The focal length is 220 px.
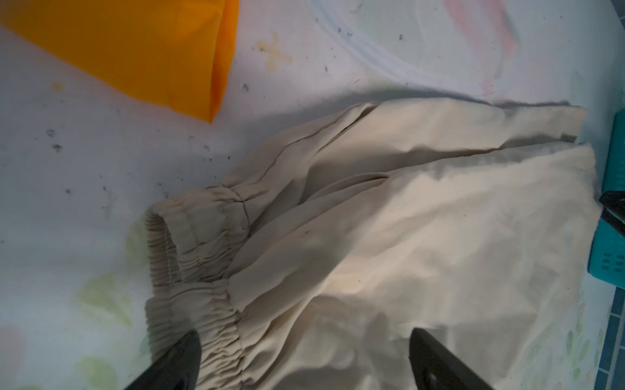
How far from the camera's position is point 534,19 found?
27.2 centimetres

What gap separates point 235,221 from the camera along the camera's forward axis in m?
0.121

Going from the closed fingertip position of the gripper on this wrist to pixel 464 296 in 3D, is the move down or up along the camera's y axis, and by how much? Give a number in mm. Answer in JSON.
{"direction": "down", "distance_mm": 37}

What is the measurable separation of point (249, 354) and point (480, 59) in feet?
1.092

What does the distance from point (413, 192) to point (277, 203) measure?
10.9cm

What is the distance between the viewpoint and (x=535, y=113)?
261 mm

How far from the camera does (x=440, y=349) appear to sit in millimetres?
78

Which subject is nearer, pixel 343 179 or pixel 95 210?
pixel 95 210

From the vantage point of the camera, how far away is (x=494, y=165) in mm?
216

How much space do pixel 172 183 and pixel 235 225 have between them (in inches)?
1.77

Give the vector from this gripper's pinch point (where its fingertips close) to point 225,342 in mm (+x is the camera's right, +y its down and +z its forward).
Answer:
(-36, 6, 9)

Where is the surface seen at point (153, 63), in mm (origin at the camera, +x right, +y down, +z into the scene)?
(-74, -68, 108)

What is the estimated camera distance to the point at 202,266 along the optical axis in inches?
4.37

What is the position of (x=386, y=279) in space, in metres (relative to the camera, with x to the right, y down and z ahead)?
(0.072, 0.056, 0.192)

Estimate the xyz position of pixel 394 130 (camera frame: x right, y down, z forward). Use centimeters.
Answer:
(7.3, -6.2, 17.8)

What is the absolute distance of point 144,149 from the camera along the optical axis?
4.73 inches

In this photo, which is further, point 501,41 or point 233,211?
point 501,41

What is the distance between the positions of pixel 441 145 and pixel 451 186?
3.8cm

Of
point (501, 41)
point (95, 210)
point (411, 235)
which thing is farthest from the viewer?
point (501, 41)

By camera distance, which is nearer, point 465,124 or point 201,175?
point 201,175

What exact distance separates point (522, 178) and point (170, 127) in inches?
13.40

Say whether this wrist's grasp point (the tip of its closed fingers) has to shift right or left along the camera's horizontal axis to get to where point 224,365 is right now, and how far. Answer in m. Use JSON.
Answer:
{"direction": "left", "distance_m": 0.037}

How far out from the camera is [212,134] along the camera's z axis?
0.438 ft

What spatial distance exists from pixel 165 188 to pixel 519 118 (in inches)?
13.82

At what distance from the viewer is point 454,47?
217 mm

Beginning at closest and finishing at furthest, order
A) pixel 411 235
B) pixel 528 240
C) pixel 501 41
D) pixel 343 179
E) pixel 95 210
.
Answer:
pixel 95 210
pixel 343 179
pixel 411 235
pixel 501 41
pixel 528 240

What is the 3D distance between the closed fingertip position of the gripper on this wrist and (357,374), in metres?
0.107
